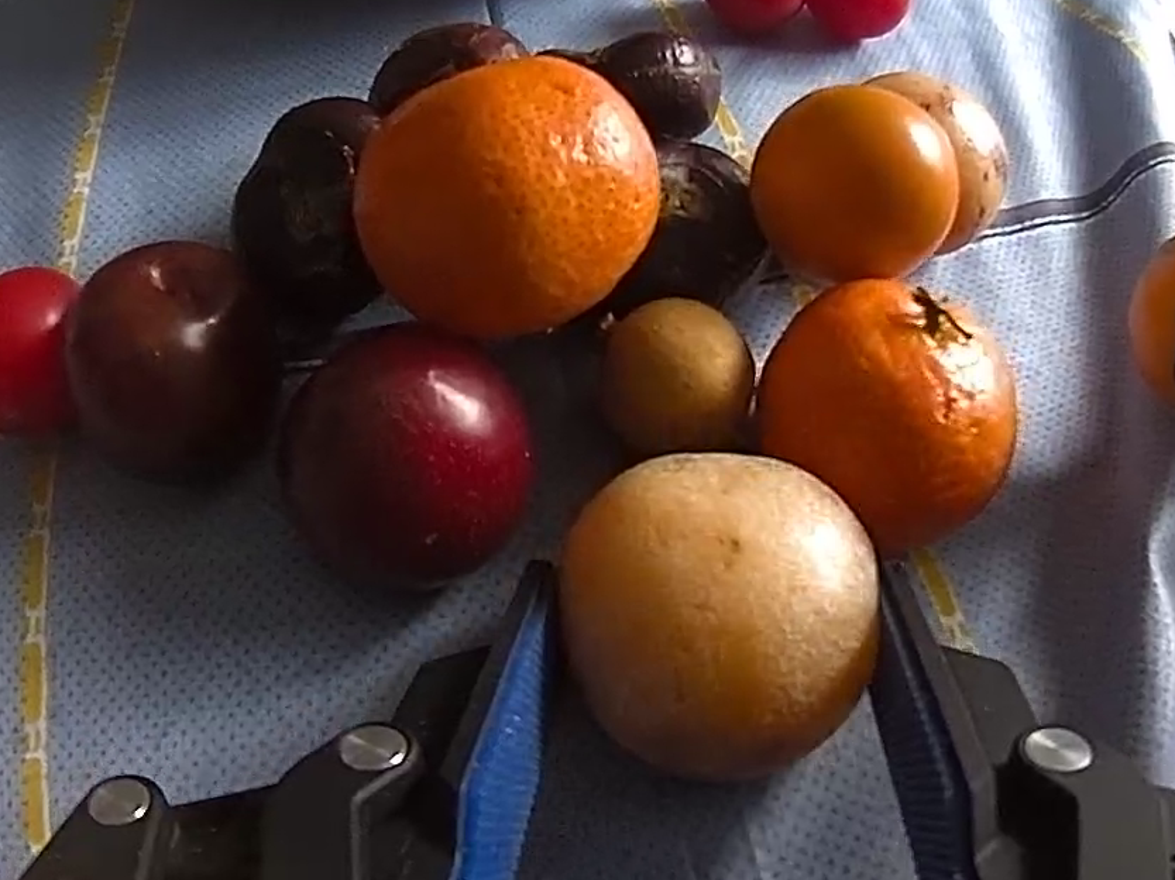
**Question:** How much is the width of the bright orange fruit at <509, 191>?
1) 148 millimetres
2) 270 millimetres
3) 81 millimetres
4) 44 millimetres
**Answer:** 4) 44 millimetres

**Question:** Tell me the distance from the viewpoint to the red cherry tomato at <7, 356>.
1) 911 millimetres
2) 223 millimetres
3) 450 millimetres
4) 110 millimetres
**Answer:** 4) 110 millimetres

**Question:** Depth reading at the bright orange fruit at <509, 191>?
1) 109 millimetres
2) 179 millimetres
**Answer:** 1) 109 millimetres

**Question:** Any idea how far the bright orange fruit at <509, 191> is from the red cherry tomato at <7, 356>?
1) 142 millimetres
2) 94 millimetres
**Answer:** 2) 94 millimetres

